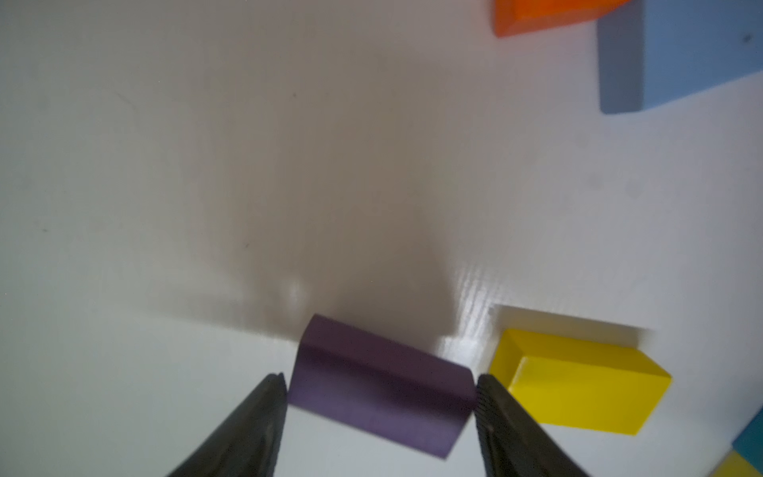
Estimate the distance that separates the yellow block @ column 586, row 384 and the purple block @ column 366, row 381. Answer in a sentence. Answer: The purple block @ column 366, row 381 lies at a distance from the yellow block @ column 586, row 384 of about 3 inches.
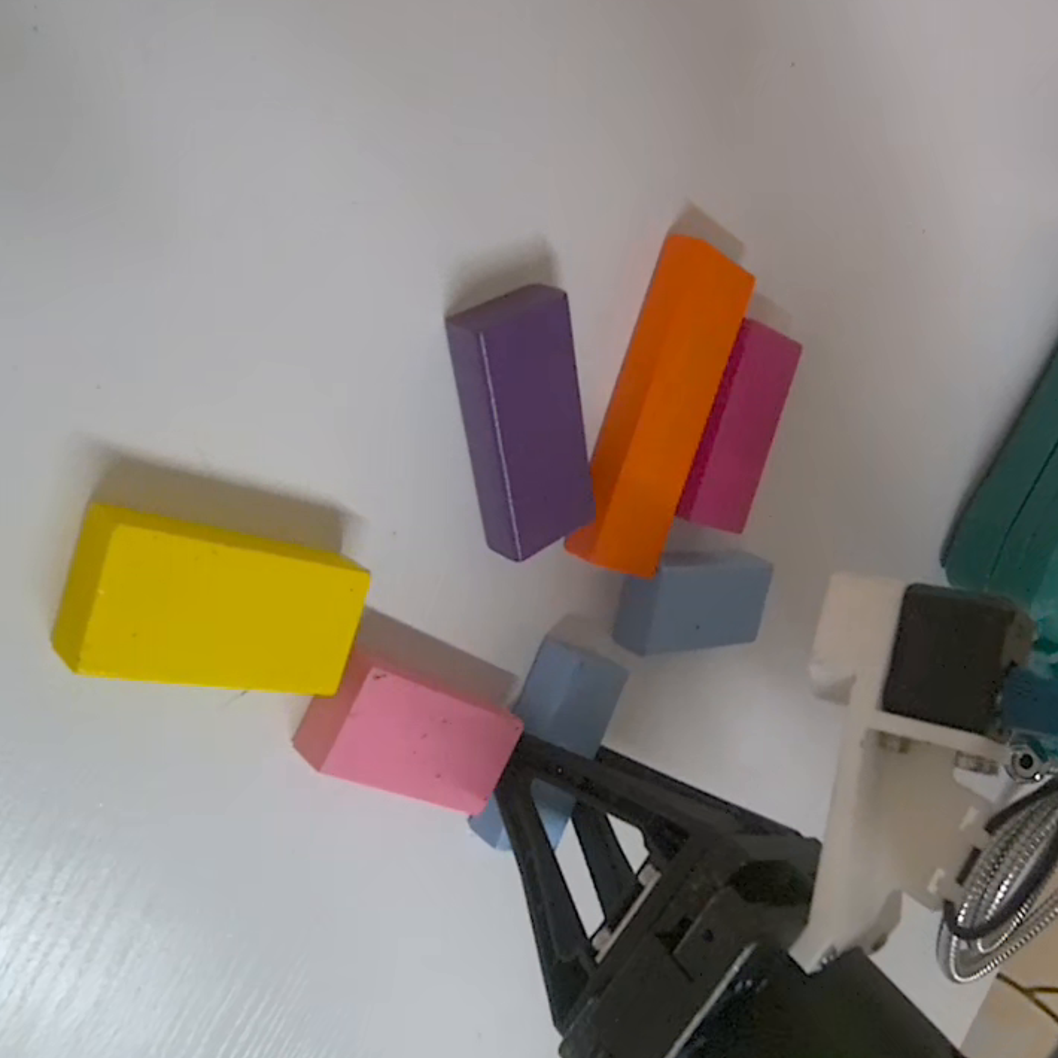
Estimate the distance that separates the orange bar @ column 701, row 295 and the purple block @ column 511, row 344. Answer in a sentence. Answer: The purple block @ column 511, row 344 lies at a distance from the orange bar @ column 701, row 295 of about 3 inches.
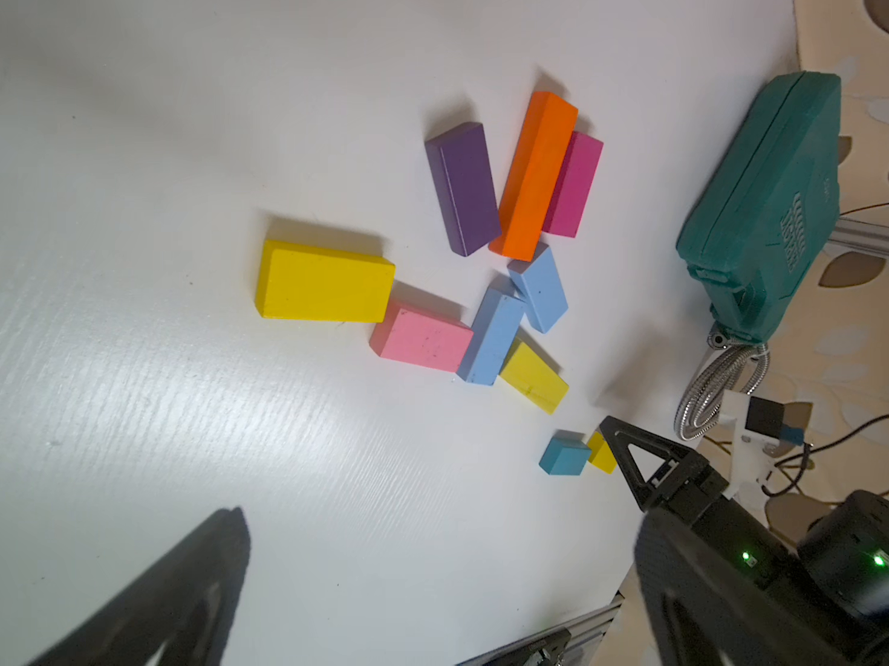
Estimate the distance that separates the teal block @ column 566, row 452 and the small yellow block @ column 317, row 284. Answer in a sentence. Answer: The small yellow block @ column 317, row 284 lies at a distance from the teal block @ column 566, row 452 of about 12 inches.
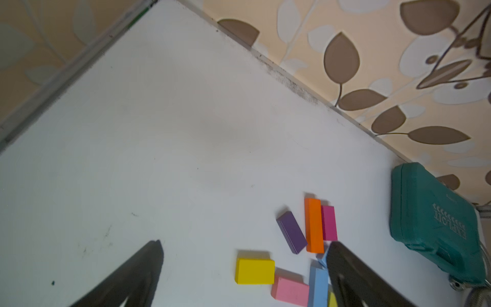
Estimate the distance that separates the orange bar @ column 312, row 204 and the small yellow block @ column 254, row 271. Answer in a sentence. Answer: The small yellow block @ column 254, row 271 lies at a distance from the orange bar @ column 312, row 204 of about 6 inches.
